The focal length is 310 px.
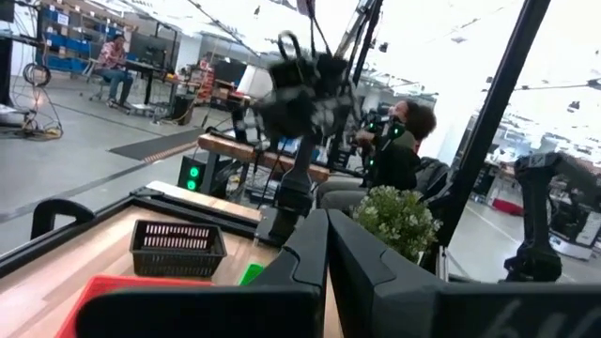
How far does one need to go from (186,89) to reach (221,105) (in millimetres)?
663

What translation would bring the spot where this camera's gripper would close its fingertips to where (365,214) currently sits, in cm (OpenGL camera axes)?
(11.1, -6.4, -47.5)

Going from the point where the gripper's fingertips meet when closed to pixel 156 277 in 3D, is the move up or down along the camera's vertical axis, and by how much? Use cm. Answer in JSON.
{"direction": "down", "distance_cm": 16.2}

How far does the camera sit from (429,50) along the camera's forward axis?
4.61 metres

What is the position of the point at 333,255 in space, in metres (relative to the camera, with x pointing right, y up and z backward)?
(0.009, -0.024, -0.087)

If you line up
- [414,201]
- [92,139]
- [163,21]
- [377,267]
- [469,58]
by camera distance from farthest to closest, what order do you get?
1. [163,21]
2. [469,58]
3. [92,139]
4. [414,201]
5. [377,267]

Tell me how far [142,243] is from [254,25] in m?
5.10

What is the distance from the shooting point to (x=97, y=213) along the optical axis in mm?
616

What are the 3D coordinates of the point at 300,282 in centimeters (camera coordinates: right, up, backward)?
(0.0, -2.1, -5.7)

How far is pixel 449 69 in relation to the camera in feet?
14.88

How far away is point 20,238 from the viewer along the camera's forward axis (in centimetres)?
180.4

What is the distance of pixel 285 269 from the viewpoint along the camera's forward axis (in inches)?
2.44

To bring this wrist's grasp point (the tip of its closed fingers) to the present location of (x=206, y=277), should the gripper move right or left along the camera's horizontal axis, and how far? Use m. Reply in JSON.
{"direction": "left", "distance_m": 0.185}

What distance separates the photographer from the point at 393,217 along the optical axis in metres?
0.57

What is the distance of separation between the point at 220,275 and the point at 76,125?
4665 millimetres

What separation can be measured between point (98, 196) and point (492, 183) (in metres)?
5.33

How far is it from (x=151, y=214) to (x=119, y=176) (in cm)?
269.1

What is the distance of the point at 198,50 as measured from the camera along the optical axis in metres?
5.10

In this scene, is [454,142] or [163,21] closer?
[454,142]

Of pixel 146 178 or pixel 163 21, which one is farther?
pixel 163 21

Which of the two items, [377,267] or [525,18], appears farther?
[525,18]

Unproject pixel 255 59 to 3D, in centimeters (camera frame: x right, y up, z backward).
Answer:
(-78.6, 188.7, -511.3)

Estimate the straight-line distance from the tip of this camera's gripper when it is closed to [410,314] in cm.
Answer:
6.5

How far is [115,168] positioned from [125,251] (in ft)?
10.01

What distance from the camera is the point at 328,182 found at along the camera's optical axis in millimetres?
1951

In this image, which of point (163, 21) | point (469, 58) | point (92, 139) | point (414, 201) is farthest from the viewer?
point (163, 21)

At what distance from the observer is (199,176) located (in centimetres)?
244.9
